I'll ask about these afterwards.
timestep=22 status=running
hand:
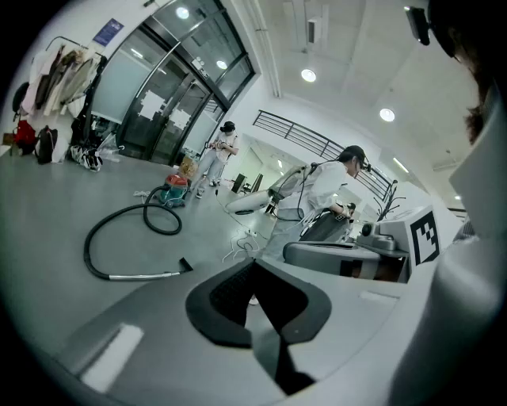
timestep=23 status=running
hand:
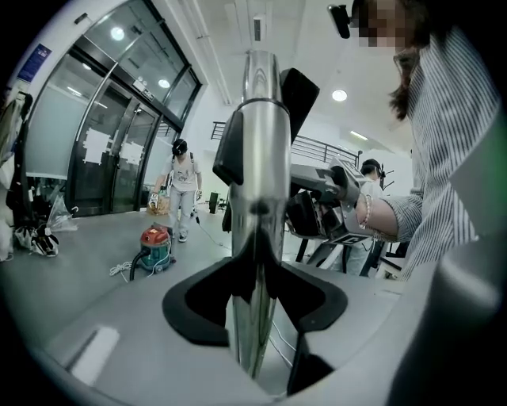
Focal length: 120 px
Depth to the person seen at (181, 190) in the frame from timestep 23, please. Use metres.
About 1.71 m.

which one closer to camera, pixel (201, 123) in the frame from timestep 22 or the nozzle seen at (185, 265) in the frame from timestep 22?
The nozzle seen at (185, 265) in the frame from timestep 22.

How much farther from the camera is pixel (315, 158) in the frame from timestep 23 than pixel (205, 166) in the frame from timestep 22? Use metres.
1.92 m.

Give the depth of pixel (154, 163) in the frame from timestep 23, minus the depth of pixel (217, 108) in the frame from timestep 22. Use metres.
-0.75 m.

